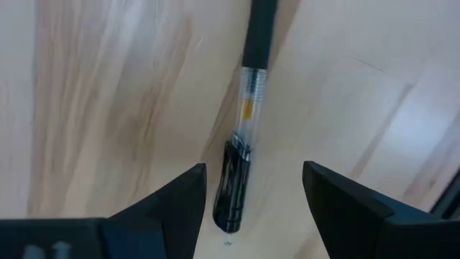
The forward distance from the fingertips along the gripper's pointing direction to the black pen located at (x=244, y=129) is 1 centimeter.
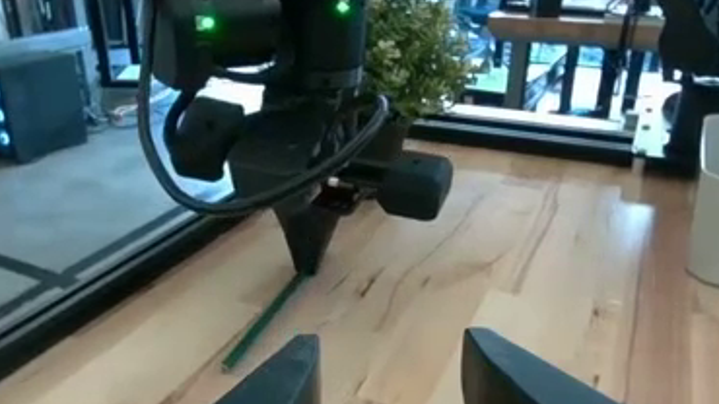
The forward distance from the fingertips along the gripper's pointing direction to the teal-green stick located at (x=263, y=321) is 28 centimeters.
